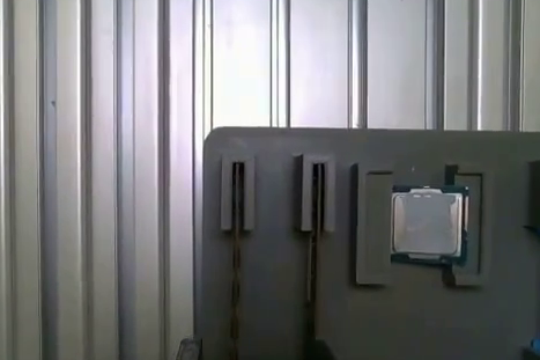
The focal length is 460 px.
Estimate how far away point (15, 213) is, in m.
0.233
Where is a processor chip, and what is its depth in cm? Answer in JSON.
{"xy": [430, 215], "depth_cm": 21.5}
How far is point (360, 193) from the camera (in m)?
0.215
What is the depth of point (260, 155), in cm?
22.4
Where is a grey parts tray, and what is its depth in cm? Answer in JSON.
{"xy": [420, 329], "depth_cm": 22.6}
